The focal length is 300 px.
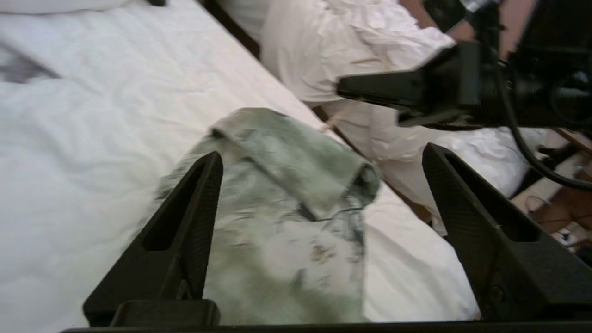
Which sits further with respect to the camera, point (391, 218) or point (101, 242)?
point (391, 218)

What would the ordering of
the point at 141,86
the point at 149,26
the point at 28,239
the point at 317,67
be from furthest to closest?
the point at 317,67 > the point at 149,26 > the point at 141,86 > the point at 28,239

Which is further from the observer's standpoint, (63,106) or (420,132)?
(420,132)

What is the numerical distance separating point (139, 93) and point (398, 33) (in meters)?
0.978

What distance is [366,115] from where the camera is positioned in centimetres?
119.2

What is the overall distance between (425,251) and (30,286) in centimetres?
61.9

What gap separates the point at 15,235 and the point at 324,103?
1079 millimetres

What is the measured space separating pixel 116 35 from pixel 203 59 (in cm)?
19.8

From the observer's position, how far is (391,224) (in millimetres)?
614

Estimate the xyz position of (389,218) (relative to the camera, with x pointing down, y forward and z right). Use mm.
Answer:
(97, 624, 196)

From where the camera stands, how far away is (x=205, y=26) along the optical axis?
89.4cm

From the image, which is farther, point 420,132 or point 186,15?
point 420,132

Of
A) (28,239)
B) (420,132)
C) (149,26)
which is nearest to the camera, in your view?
(28,239)

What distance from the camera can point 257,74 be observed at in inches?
32.35

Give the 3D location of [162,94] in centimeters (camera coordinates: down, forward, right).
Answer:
(-16.2, 62.3, -27.7)

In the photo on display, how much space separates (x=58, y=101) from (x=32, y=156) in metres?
0.128

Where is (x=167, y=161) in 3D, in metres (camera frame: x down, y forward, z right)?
(-0.018, 0.517, -0.220)

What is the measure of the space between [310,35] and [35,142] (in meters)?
1.028

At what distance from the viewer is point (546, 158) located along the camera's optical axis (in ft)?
4.202

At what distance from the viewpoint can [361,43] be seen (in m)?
1.194

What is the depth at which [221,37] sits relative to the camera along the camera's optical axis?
2.900 ft

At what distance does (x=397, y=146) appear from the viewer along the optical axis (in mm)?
1101

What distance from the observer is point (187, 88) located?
2.180ft
